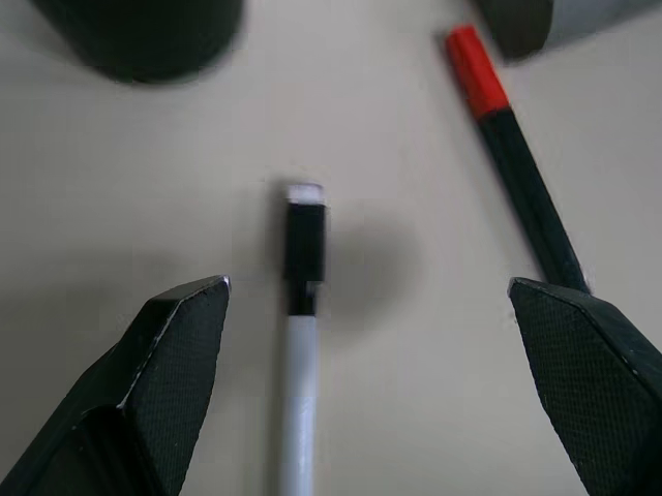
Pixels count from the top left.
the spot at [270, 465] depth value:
11.7cm
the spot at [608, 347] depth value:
6.5cm
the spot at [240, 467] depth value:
11.5cm
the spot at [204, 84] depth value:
13.5cm
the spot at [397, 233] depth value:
13.5cm
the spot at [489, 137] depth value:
14.1cm
